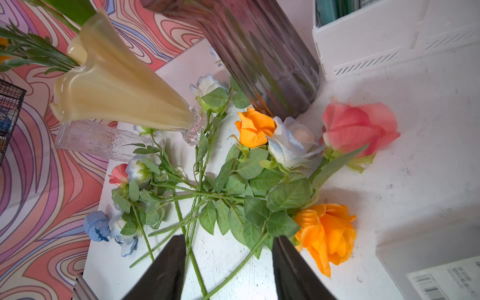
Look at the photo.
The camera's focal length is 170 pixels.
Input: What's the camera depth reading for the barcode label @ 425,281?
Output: 13.8 cm
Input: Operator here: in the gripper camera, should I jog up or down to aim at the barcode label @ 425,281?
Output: Down
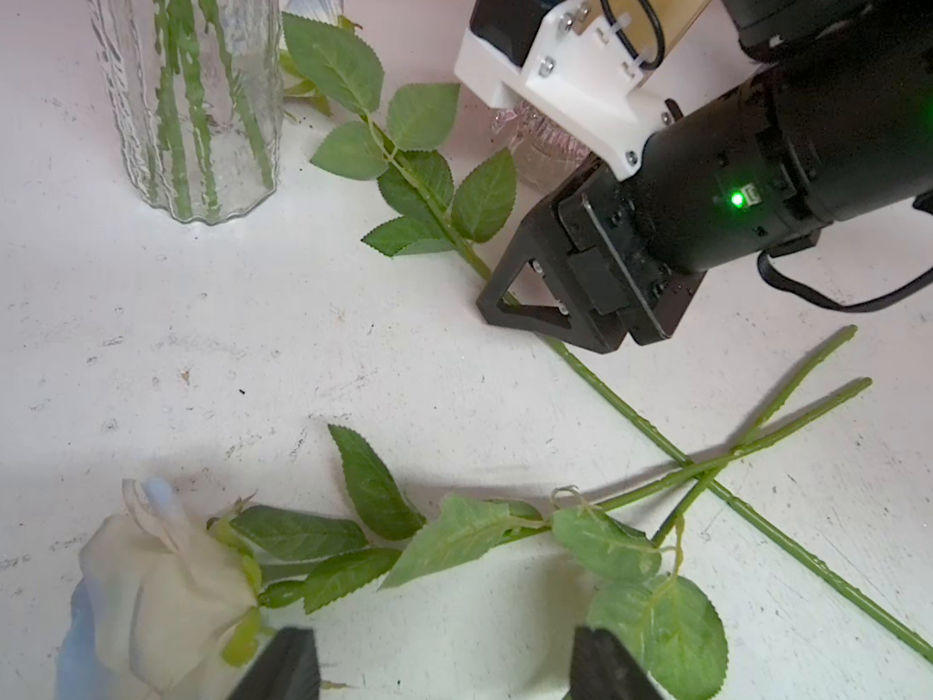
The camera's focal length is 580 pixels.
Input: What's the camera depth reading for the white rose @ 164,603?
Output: 16.0 cm
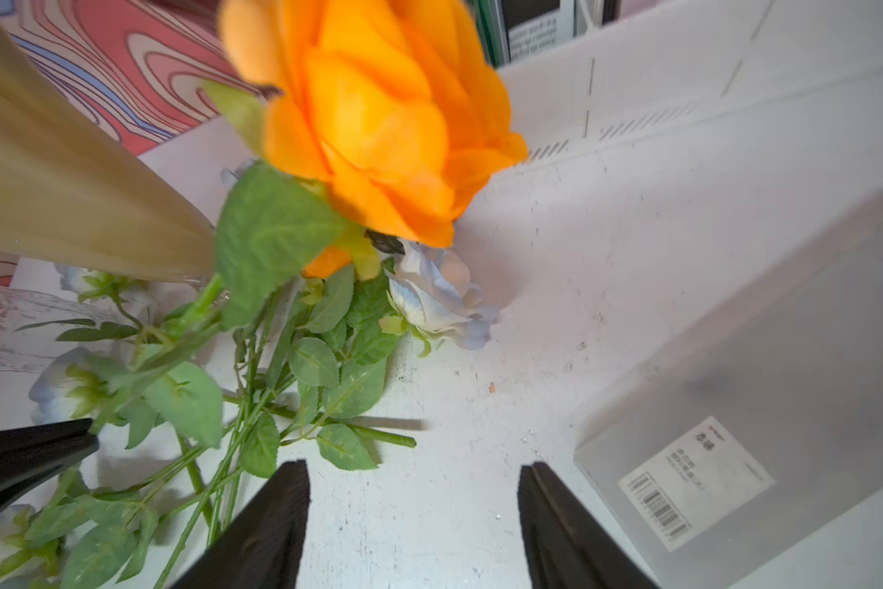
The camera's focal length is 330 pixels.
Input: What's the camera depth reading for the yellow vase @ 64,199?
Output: 20.2 cm
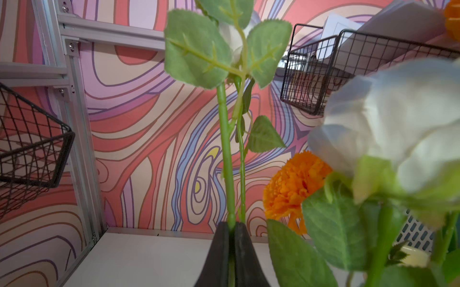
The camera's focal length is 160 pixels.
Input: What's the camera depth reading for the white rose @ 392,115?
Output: 5.9 cm
